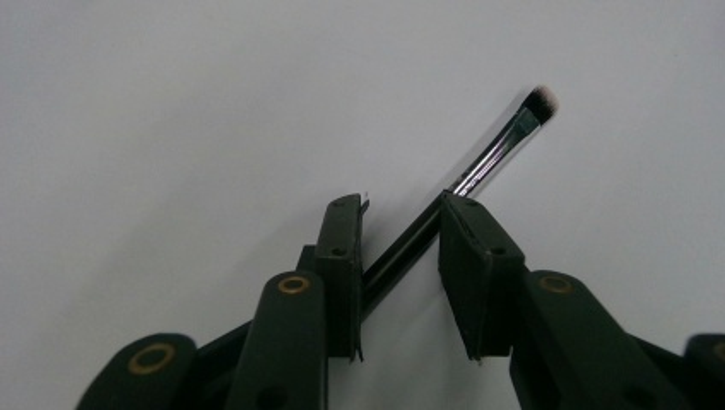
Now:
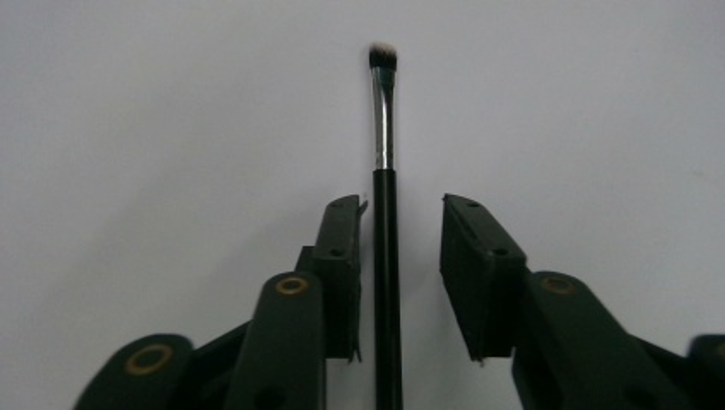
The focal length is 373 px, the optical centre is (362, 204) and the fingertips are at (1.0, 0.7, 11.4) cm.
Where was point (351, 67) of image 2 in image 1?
[368, 75]
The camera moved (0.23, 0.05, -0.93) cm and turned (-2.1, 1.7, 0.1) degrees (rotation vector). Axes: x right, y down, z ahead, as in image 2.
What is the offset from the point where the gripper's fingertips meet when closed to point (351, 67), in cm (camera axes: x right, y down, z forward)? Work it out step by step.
Match in image 1: (368, 75)
Lens distortion: small
Without the rotation = (368, 75) rotated by (2.1, -1.7, -0.1) degrees = (357, 59)
Disparity in y = 59 - 67 = -8 px, too small to triangulate
Depth by eye ≈ 14.0 cm
Right of the camera = (x - centre x) * depth / focal length = (351 - 362) * 14.0 / 373 = -0.4 cm
Down from the camera = (y - centre y) * depth / focal length = (67 - 204) * 14.0 / 373 = -5.1 cm
Offset = (right, down, depth) - fingertips = (-0.4, -5.1, 14.0) - (1.0, 0.7, 11.4) = (-1.4, -5.8, 2.6) cm
Between the fingers? no
